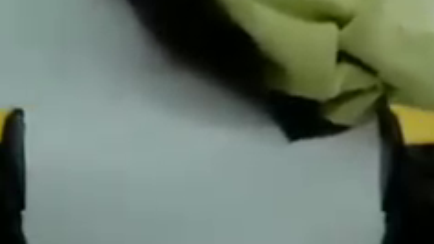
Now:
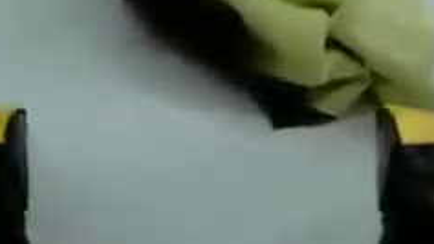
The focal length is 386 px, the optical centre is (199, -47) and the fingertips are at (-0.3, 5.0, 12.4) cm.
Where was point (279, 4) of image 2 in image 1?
[288, 19]
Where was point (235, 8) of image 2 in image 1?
[244, 24]
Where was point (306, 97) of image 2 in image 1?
[318, 110]
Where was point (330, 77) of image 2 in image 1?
[342, 90]
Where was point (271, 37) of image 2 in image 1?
[282, 53]
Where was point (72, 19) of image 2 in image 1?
[79, 36]
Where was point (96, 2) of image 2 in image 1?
[100, 16]
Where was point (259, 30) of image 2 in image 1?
[269, 46]
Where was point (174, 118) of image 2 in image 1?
[185, 133]
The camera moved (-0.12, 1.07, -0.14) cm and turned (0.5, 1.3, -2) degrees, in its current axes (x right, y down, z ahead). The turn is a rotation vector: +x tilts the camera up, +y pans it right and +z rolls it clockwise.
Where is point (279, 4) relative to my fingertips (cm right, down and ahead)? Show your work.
Match in image 1: (288, 19)
Lens distortion: small
Without the rotation = (288, 19) rotated by (-0.5, -1.3, 2) degrees = (277, 25)
Parallax in y = 25 - 4 = 21 px
Pixels from centre = 25 - (-47) = 72 px
Depth = (focal length * move down - pixels from centre * move ahead) / parallax = (386 * 1.07 - 72 * (-0.14)) / 21 = (413.02 - (-10.08)) / 21 = 423.1 / 21 = 20.1 cm
Right of the camera = (x - centre x) * depth / focal length = (279 - 199) * 20.1 / 386 = 4.2 cm
Down from the camera = (y - centre y) * depth / focal length = (4 - (-47)) * 20.1 / 386 = 2.7 cm
From the fingertips = (right, down, depth) - fingertips = (4.2, 2.7, 20.1) - (-0.3, 5.0, 12.4) = (4.5, -2.3, 7.7) cm
Would the fingertips close on that exact spot? no
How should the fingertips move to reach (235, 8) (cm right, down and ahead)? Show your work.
Match in image 1: (244, 24)
Lens distortion: small
Without the rotation = (244, 24) rotated by (-0.5, -1.3, 2) degrees = (233, 29)
Parallax in y = 29 - 8 = 21 px
Pixels from centre = 29 - (-47) = 76 px
Depth = (focal length * move down - pixels from centre * move ahead) / parallax = (386 * 1.07 - 76 * (-0.14)) / 21 = (413.02 - (-10.64)) / 21 = 423.66 / 21 = 20.2 cm
Right of the camera = (x - centre x) * depth / focal length = (235 - 199) * 20.2 / 386 = 1.9 cm
Down from the camera = (y - centre y) * depth / focal length = (8 - (-47)) * 20.2 / 386 = 2.9 cm
From the fingertips = (right, down, depth) - fingertips = (1.9, 2.9, 20.2) - (-0.3, 5.0, 12.4) = (2.2, -2.1, 7.8) cm
Would the fingertips close on that exact spot? no
